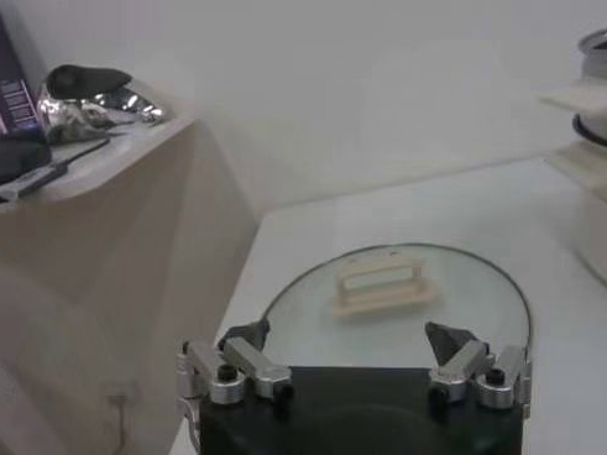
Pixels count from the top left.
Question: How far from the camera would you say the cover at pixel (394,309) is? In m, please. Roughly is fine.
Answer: About 0.43 meters

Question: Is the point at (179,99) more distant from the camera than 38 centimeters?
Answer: Yes

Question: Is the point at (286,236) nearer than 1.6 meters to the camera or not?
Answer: Yes

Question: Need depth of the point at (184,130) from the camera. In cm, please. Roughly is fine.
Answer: About 73 centimeters

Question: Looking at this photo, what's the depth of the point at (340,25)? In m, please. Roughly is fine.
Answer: About 0.63 meters

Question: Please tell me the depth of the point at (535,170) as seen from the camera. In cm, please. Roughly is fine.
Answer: About 63 centimeters

